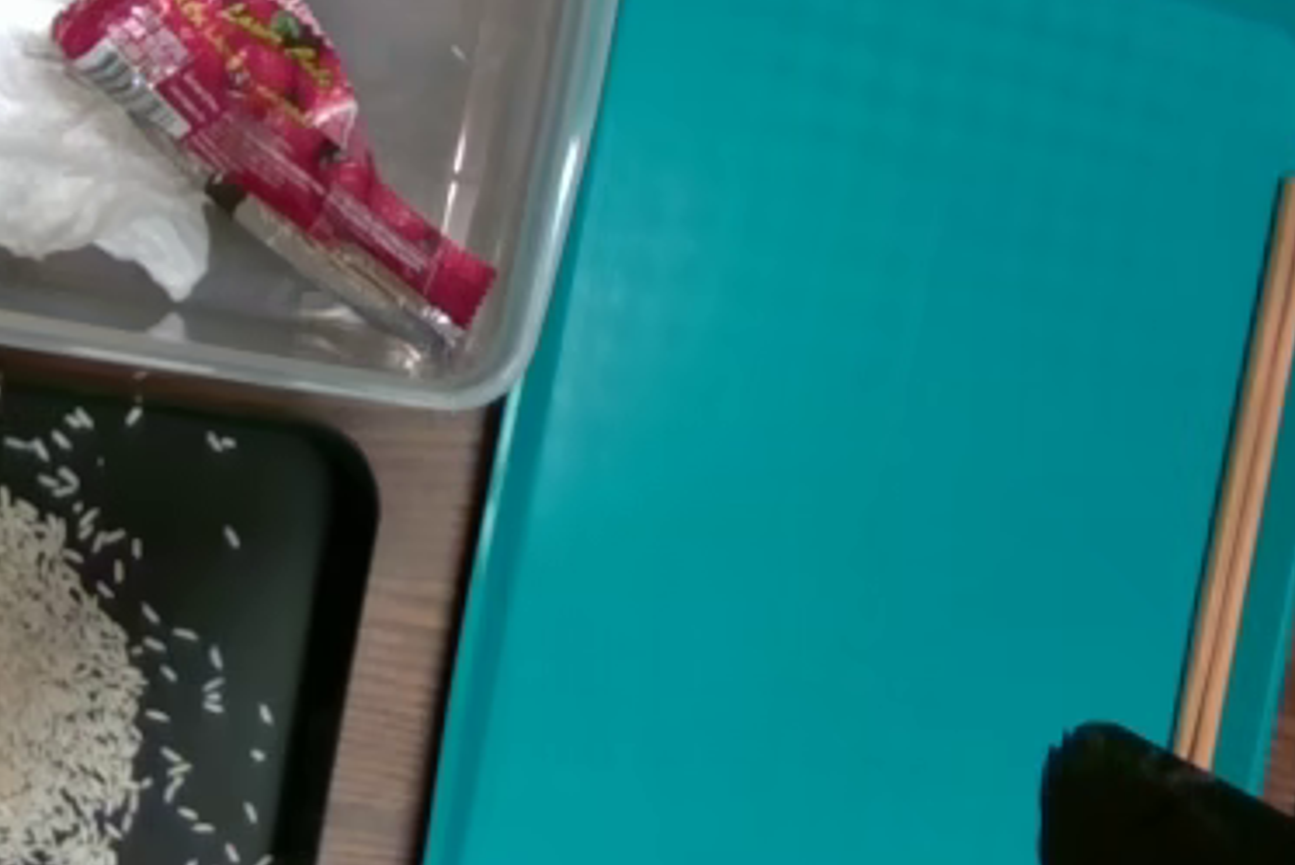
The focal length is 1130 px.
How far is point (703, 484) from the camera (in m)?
0.37
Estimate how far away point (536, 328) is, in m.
0.25
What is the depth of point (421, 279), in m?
0.27
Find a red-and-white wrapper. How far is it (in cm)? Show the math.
Pixel: (196, 36)
Endpoints: (227, 210), (349, 87)
Size in pixels = sqrt((349 - 227)^2 + (210 - 87)^2) = 173 px
Actual size: about 4.5 cm
Depth = focal length * actual size / size in pixels = 1130 * 4.5 / 173 = 29.4 cm
